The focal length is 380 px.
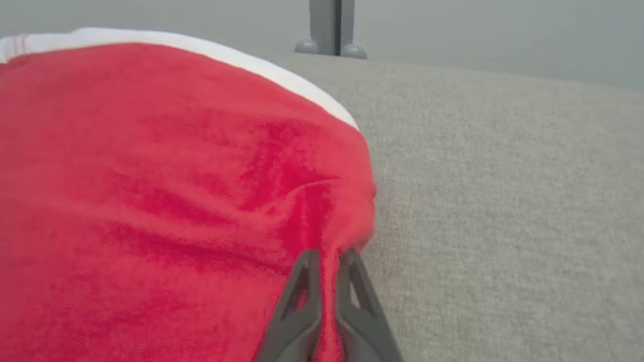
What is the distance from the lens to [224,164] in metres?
0.12

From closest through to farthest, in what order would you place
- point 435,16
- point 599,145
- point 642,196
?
point 642,196, point 599,145, point 435,16

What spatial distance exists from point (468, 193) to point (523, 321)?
0.06 meters

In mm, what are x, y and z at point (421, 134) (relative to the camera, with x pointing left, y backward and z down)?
(-48, -190, -22)

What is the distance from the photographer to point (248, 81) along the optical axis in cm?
13.6

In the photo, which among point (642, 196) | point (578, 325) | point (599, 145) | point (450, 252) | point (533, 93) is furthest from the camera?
point (533, 93)

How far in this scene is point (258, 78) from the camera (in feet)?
0.45

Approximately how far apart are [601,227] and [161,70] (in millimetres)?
170

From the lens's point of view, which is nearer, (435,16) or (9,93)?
(9,93)

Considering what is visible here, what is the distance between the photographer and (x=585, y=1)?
475mm

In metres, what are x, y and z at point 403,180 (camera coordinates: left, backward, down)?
(-0.034, -0.161, 0.000)

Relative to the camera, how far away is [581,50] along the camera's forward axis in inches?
20.11

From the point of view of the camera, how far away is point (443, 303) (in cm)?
11.6

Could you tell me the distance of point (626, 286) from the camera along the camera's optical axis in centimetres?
12.1

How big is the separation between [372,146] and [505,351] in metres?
0.10

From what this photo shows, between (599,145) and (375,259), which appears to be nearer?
(375,259)

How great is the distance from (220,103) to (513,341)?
0.385 feet

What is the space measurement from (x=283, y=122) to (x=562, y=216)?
11.1cm

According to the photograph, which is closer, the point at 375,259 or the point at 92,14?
the point at 375,259

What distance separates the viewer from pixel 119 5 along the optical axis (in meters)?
0.62

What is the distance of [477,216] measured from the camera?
0.14 m

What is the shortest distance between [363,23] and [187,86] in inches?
18.69

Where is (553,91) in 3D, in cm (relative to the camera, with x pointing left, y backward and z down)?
(-13.9, -23.6, -5.4)
